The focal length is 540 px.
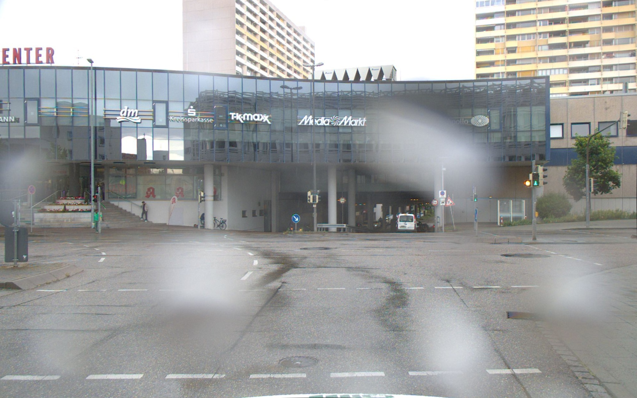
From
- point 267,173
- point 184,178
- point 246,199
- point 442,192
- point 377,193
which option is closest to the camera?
point 442,192

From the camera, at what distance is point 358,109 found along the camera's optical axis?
156ft

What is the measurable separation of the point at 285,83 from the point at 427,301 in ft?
131

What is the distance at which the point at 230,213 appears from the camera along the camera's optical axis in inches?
1975

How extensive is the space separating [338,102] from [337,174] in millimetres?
13050

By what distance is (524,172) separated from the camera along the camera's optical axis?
175 ft

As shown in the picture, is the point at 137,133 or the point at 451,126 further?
the point at 451,126

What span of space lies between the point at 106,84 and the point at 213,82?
8.30m

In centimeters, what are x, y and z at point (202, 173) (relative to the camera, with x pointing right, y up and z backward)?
(-1111, 192, -4899)

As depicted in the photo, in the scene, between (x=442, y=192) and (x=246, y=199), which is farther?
(x=246, y=199)

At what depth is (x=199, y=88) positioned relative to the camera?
144 ft

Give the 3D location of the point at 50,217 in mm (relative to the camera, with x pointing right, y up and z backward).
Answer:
(-21244, -1615, -41690)

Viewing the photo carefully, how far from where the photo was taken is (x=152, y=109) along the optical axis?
42.8 m

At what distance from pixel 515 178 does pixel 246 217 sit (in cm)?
2721

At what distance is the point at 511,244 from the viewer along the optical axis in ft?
66.6

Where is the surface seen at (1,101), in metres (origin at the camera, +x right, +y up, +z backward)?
(-25.03, 6.96, -41.65)

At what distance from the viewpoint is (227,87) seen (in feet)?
146

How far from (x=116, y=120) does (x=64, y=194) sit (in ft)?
36.6

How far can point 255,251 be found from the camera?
731 inches

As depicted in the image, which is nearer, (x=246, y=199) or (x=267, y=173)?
(x=246, y=199)

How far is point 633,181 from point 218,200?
128 ft

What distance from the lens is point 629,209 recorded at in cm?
5083

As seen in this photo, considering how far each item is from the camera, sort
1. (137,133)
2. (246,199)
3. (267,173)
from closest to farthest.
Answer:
(137,133) → (246,199) → (267,173)
